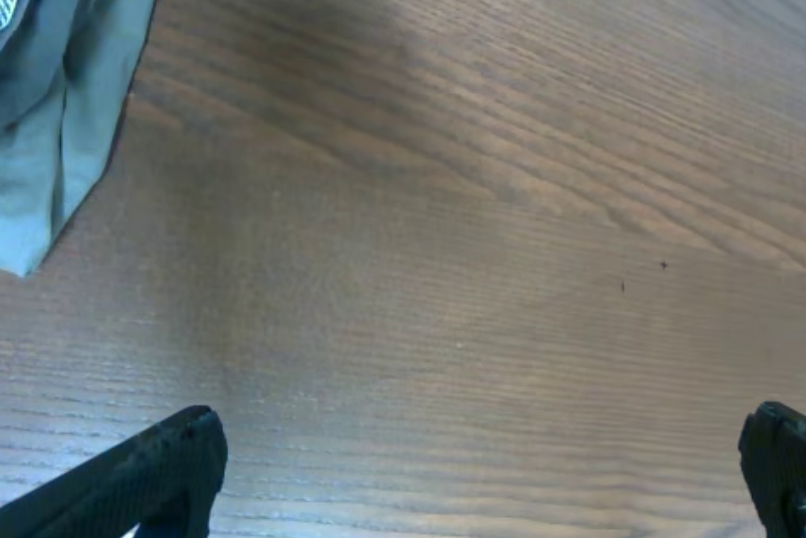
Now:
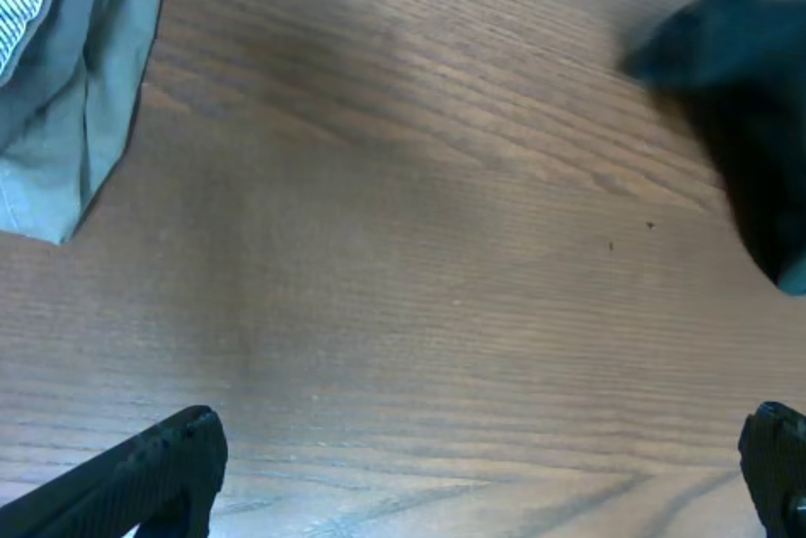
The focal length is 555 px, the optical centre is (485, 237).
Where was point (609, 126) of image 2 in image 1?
[628, 158]
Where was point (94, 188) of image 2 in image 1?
[68, 212]
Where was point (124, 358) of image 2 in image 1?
[94, 403]
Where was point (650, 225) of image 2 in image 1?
[663, 265]
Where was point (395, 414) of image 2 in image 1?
[388, 466]
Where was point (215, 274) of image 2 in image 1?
[199, 310]
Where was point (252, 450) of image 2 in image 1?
[232, 505]
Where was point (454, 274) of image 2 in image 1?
[459, 315]
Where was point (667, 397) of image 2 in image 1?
[671, 448]
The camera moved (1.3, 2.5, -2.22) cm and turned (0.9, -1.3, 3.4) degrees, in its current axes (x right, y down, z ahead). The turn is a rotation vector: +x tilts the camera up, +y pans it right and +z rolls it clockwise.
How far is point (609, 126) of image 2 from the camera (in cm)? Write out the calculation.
Same point in image 1: (628, 158)
Lens distortion: small
Without the rotation = (628, 158) rotated by (-0.9, 1.3, -3.4) degrees = (636, 158)
Parallax in y = 158 - 126 = 32 px
Pixels from centre = 158 - 237 = -79 px
Depth = (focal length * move down - pixels from centre * move ahead) / parallax = (555 * 2.5 - (-79) * (-2.22)) / 32 = (1387.5 - 175.38) / 32 = 1212.12 / 32 = 37.9 cm
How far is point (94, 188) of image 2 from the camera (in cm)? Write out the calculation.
Same point in image 1: (68, 212)
Lens distortion: small
Without the rotation = (68, 212) rotated by (-0.9, 1.3, -3.4) degrees = (87, 245)
Parallax in y = 245 - 188 = 57 px
Pixels from centre = 245 - 237 = 8 px
Depth = (focal length * move down - pixels from centre * move ahead) / parallax = (555 * 2.5 - 8 * (-2.22)) / 57 = (1387.5 - (-17.76)) / 57 = 1405.26 / 57 = 24.7 cm
